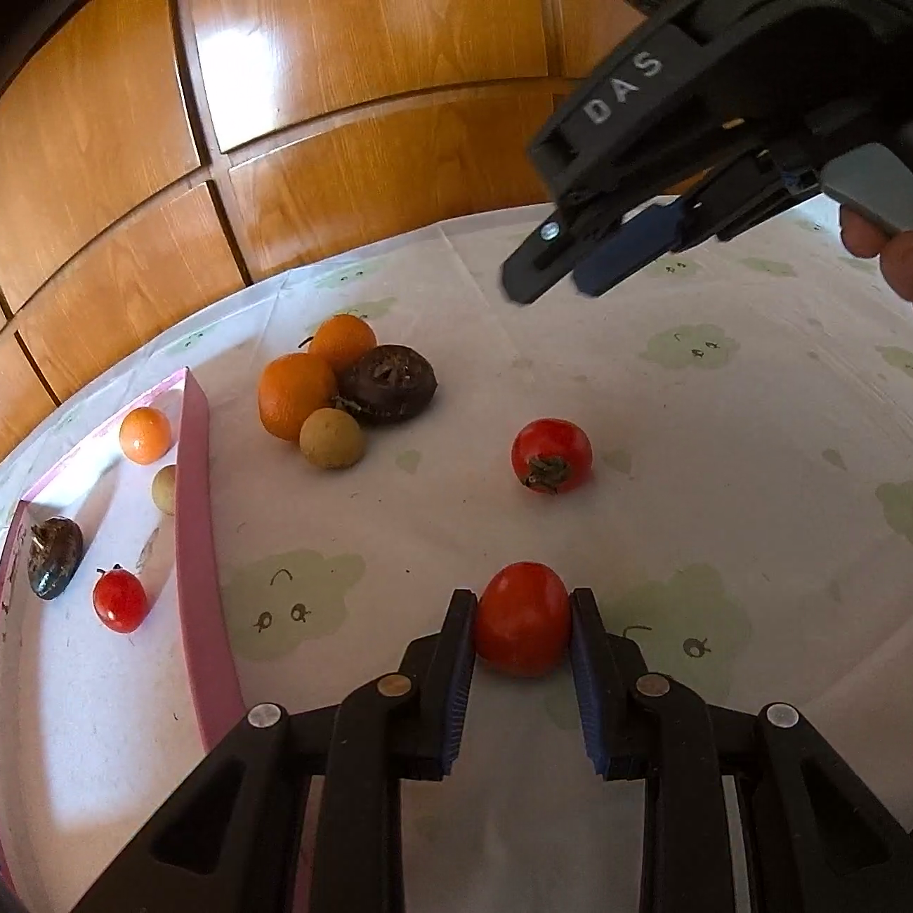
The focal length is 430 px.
The breadth of the tomato at (521, 629) is about 24 mm.
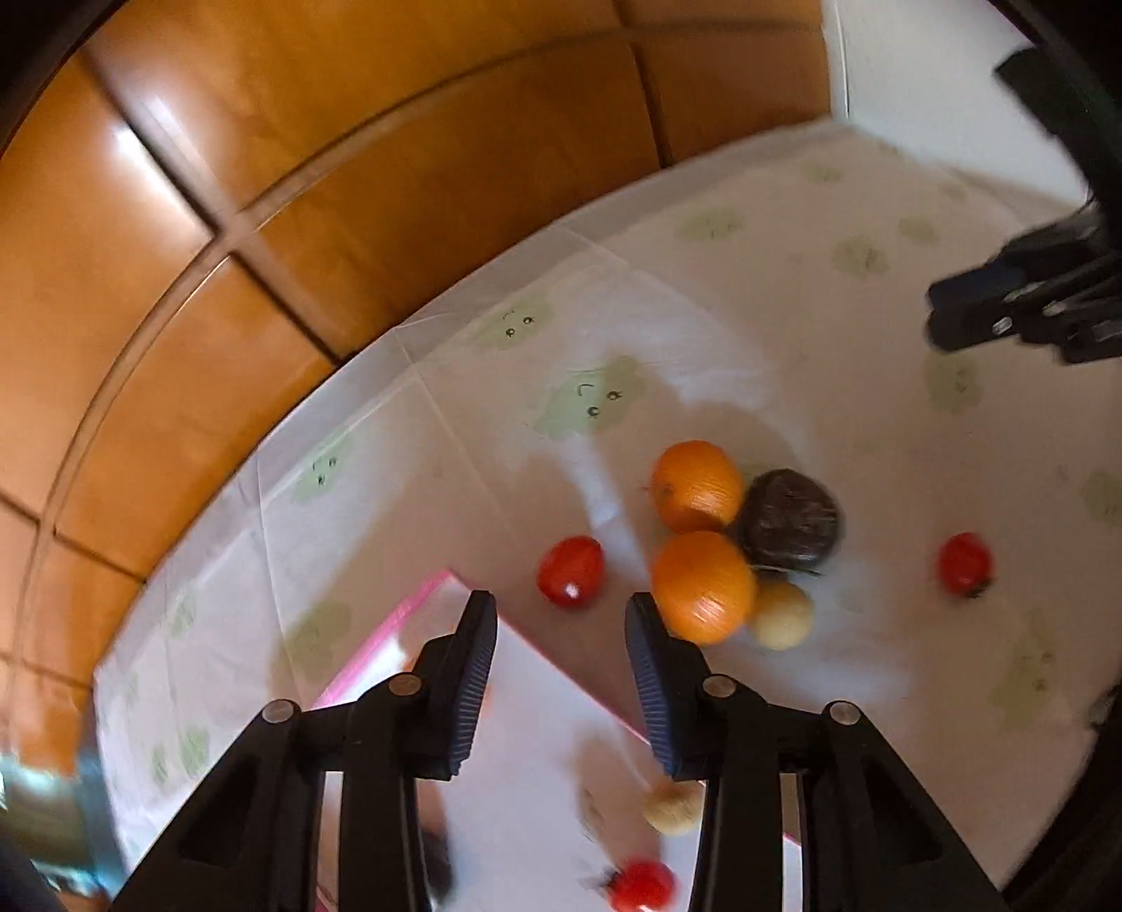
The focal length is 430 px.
The breadth of the red tomato at (570, 574) is about 27 mm.
